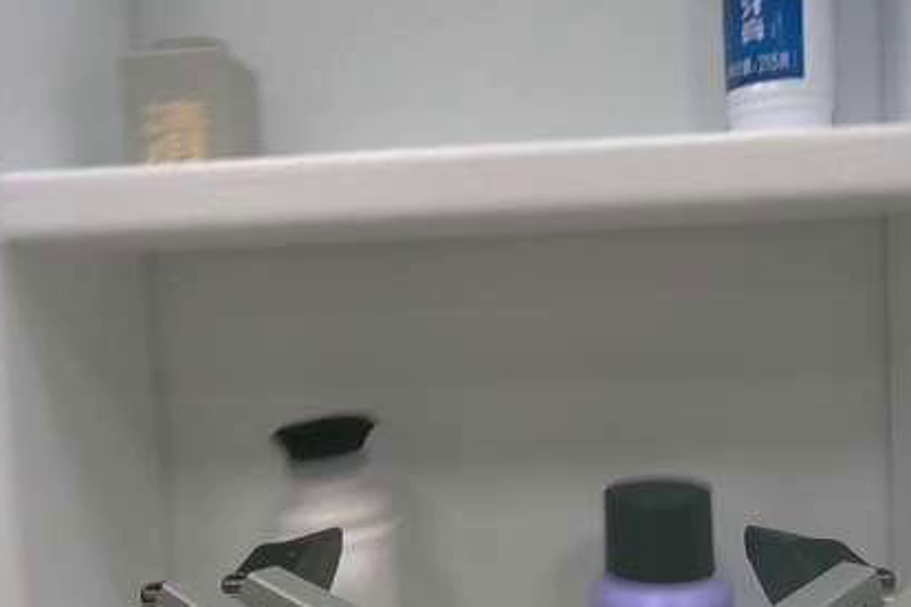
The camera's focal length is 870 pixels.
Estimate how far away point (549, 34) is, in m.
0.307
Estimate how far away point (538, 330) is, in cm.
31.7
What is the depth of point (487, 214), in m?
0.238
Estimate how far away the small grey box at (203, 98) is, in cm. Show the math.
Physical span: about 4.1 cm
Edge pixels: (125, 104), (258, 94)
Span in the image = sqrt((258 - 125)^2 + (104 - 94)^2) = 133 px
Distance from the camera = focal length * physical span / span in the image = 870 * 4.1 / 133 = 26.8 cm
